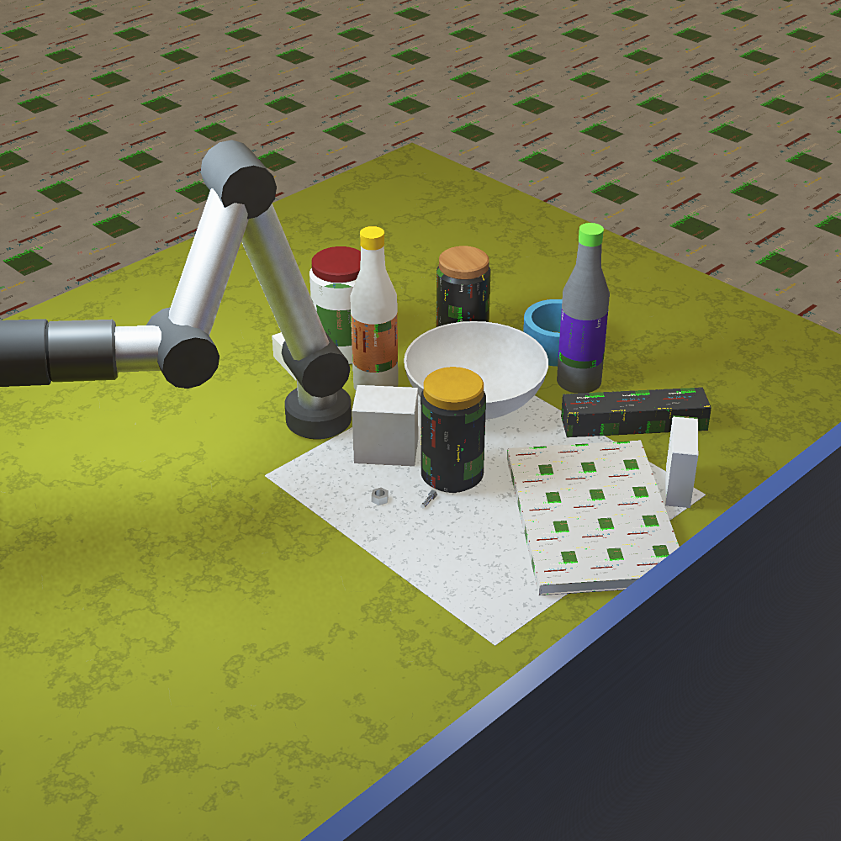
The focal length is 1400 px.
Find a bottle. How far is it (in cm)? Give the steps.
Position in the image: (584, 317)
Endpoints: (562, 306), (607, 310)
Span in the image = √((607 − 562)² + (310 − 306)²) = 45 px
Real span ≈ 5.8 cm
Distance from the camera = focal length × real span ÷ span in the image = 1400 × 5.8 ÷ 45 = 180.4 cm
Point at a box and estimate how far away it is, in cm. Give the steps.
Position in the image: (385, 425)
Endpoints: (385, 386), (385, 464)
Span in the image = 464 − 386 = 78 px
Real span ≈ 9.7 cm
Distance from the camera = focal length × real span ÷ span in the image = 1400 × 9.7 ÷ 78 = 174.1 cm
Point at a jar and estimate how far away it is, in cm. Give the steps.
Position in the image: (462, 286)
Endpoints: (463, 245), (463, 321)
Span in the image = 321 − 245 = 76 px
Real span ≈ 10.3 cm
Distance from the camera = focal length × real span ÷ span in the image = 1400 × 10.3 ÷ 76 = 189.7 cm
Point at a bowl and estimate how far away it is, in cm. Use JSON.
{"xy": [485, 355], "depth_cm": 189.4}
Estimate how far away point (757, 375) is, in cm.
189.5
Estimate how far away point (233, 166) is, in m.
1.53
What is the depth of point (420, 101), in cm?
487.1
